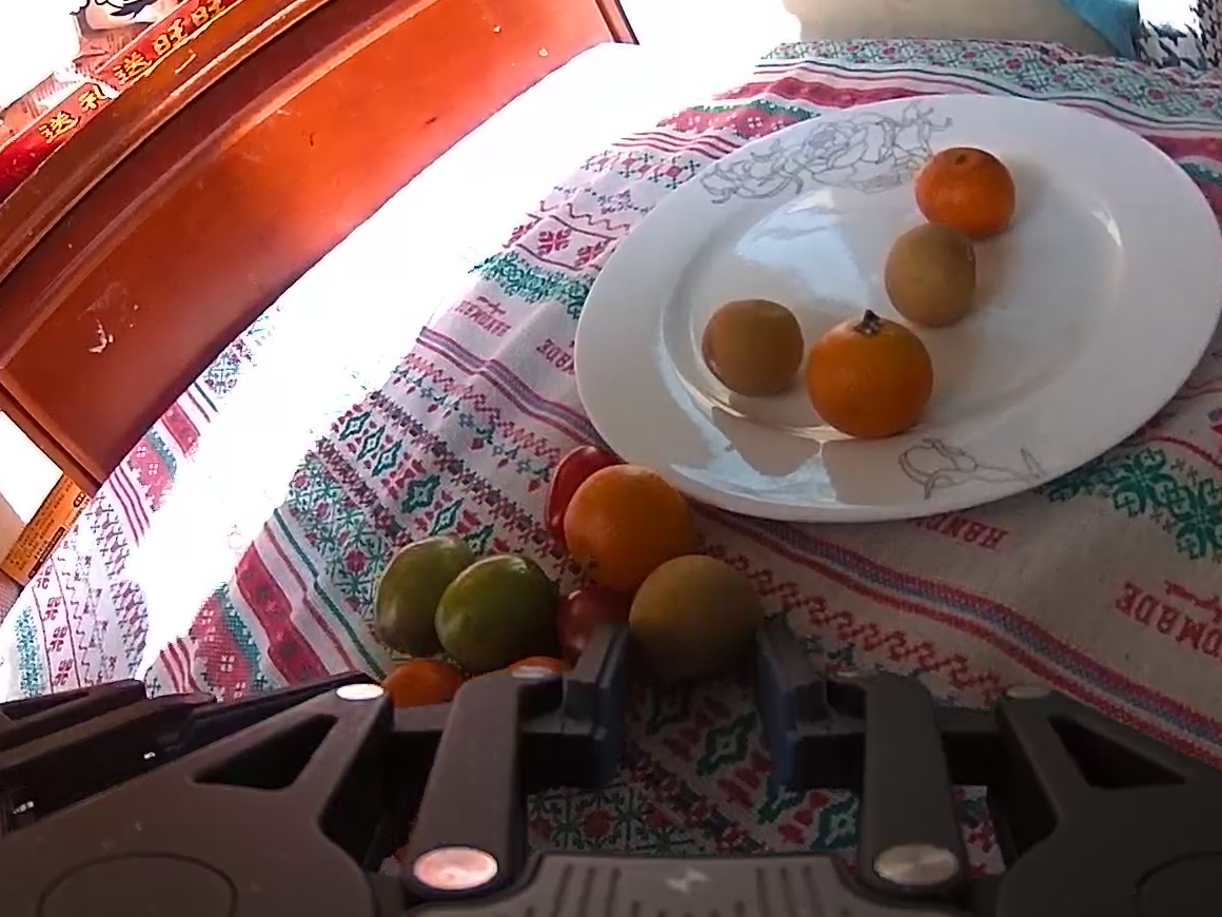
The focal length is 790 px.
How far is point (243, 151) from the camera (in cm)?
35.1
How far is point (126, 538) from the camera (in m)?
0.319
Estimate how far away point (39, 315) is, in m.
0.305
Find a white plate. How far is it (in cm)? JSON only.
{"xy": [1147, 335], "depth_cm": 17.0}
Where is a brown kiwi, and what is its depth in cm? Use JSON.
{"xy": [695, 615], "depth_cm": 14.2}
